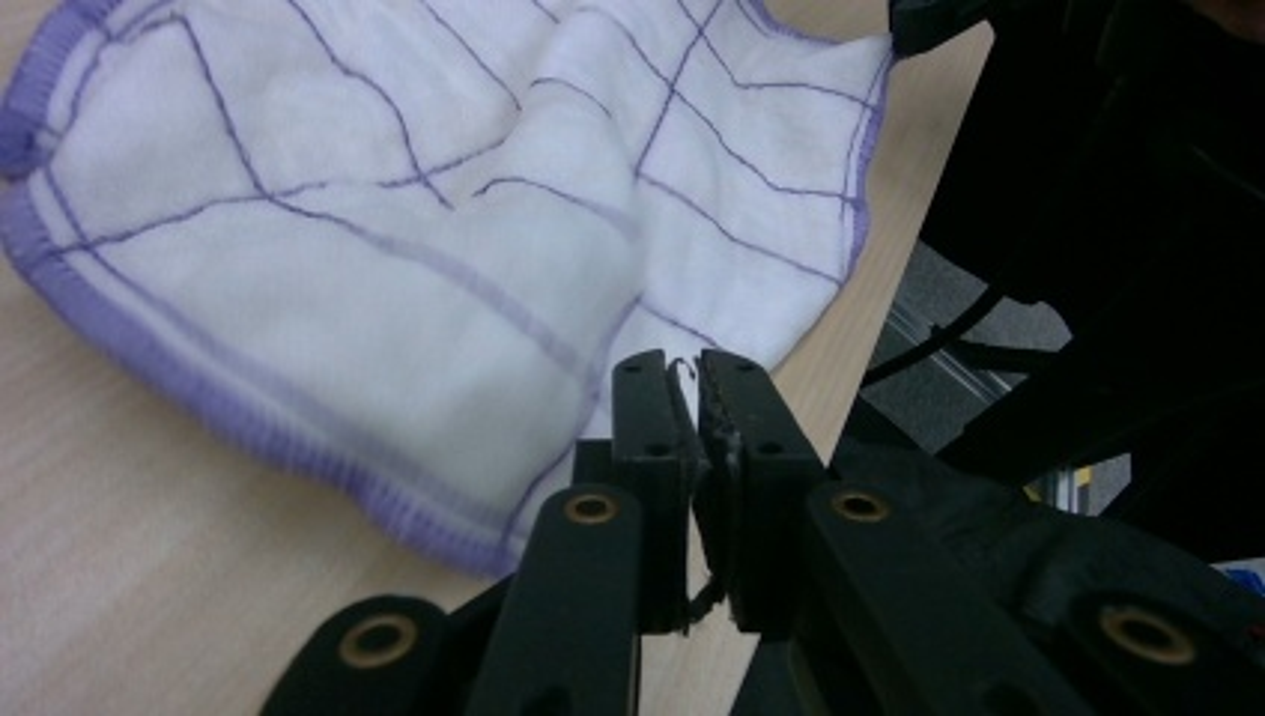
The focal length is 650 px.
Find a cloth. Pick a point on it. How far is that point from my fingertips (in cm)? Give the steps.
Where the fingertips would meet: at (687, 401), depth ≈ 11.4 cm
Cloth: at (419, 302), depth ≈ 13.5 cm
Ahead = object depth - fingertip depth = 13.5 - 11.4 = 2.1 cm
Right of the fingertips ≈ -5.4 cm
Down from the fingertips ≈ -1.9 cm
Straight-line distance = √(ahead² + right² + down²) = √(2.1² + (-5.4)² + (-1.9)²) = 6.1 cm
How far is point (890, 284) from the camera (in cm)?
25.4
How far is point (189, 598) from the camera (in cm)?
11.0
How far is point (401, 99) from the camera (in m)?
0.185
